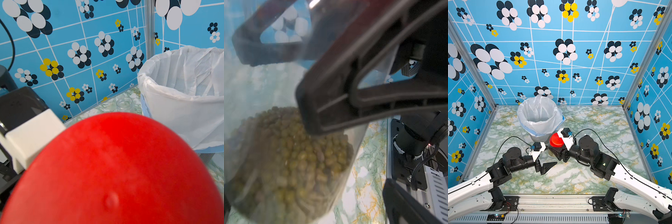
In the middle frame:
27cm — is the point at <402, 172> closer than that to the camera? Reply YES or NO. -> NO.
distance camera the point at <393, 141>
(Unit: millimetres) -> About 476mm.
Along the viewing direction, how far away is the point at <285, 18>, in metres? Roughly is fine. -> About 0.10m.
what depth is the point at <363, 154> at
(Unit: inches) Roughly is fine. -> About 17in.
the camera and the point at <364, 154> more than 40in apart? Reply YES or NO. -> NO.
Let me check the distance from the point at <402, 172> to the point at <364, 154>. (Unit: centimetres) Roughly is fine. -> About 9cm.
